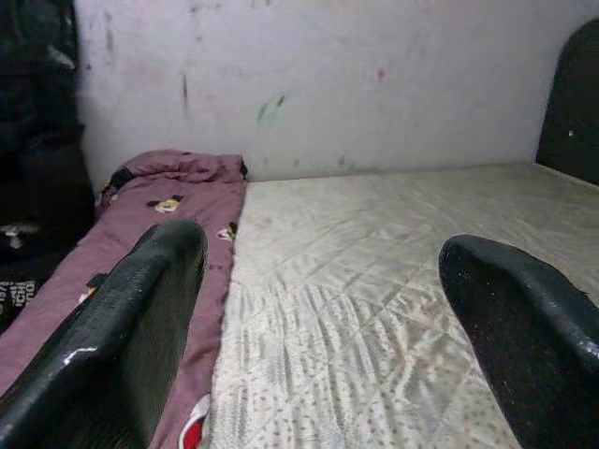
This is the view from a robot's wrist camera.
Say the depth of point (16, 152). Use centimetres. Around 98.5 cm
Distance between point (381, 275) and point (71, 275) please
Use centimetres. Around 70.0 cm
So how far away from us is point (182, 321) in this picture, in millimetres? Around 87 mm
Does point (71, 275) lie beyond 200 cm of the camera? No
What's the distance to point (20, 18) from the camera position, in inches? Around 45.6 in
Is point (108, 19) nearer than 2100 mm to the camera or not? Yes
